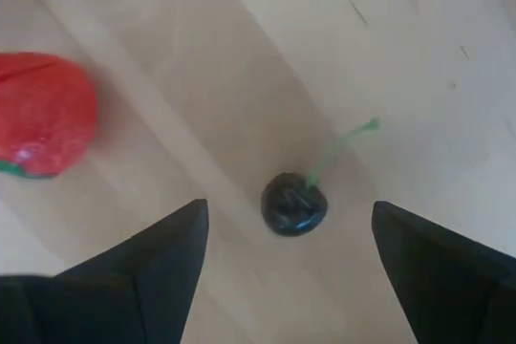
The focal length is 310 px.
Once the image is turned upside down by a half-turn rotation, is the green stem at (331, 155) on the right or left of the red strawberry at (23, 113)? left
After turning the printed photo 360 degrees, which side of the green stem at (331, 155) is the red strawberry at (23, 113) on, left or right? left
